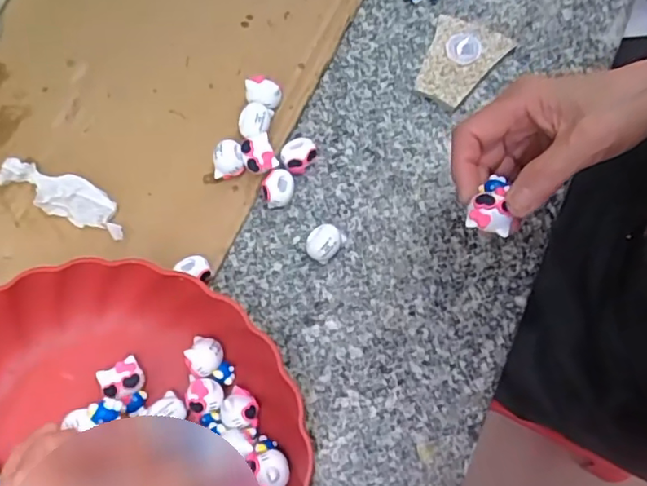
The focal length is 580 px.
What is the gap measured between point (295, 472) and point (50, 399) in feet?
0.56

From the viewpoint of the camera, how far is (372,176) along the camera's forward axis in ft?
1.38

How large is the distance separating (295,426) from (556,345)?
27.5cm

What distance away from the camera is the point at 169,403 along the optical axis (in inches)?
14.10

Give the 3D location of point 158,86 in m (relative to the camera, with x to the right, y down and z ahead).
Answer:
(-0.124, -0.118, 0.436)

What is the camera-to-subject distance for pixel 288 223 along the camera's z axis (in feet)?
1.35

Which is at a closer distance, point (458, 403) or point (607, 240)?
point (458, 403)

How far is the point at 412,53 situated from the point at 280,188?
0.506 feet

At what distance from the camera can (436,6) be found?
45.8 cm

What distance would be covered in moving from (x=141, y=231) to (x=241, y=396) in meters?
0.14

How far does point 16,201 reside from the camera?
414mm

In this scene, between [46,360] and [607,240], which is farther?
[607,240]

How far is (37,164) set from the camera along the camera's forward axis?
0.42 meters

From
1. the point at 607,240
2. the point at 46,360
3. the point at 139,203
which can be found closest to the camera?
the point at 46,360

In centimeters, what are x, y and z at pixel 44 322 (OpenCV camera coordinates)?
(-17.6, 5.0, 36.6)

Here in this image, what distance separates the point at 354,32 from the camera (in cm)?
45.2

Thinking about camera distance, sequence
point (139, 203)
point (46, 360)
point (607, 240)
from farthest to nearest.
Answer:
point (607, 240) → point (139, 203) → point (46, 360)

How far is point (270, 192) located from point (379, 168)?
83 mm

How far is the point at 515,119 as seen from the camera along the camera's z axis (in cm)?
32.9

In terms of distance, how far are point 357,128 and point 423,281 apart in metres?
0.12

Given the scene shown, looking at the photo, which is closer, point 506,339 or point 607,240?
point 506,339

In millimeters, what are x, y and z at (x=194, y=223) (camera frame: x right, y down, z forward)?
(-91, -13, 408)

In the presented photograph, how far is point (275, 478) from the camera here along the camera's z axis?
330 mm
